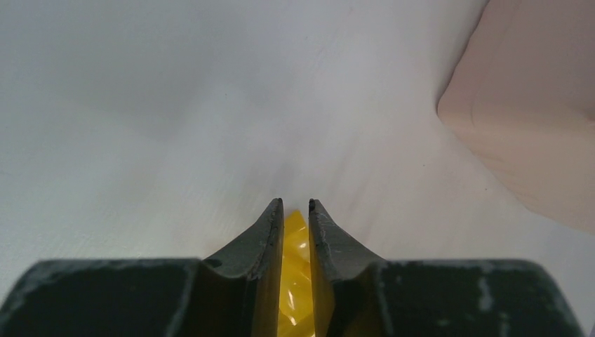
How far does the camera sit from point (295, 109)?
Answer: 21.0 cm
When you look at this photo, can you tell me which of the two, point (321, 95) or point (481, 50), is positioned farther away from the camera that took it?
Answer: point (481, 50)
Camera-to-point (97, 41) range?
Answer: 15.1 cm
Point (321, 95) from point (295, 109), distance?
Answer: 2.4 cm
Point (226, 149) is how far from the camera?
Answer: 19.2 cm
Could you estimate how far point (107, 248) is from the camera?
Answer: 16.9 cm
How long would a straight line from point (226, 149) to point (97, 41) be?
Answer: 8.7 cm
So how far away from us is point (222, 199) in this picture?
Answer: 19.6 cm
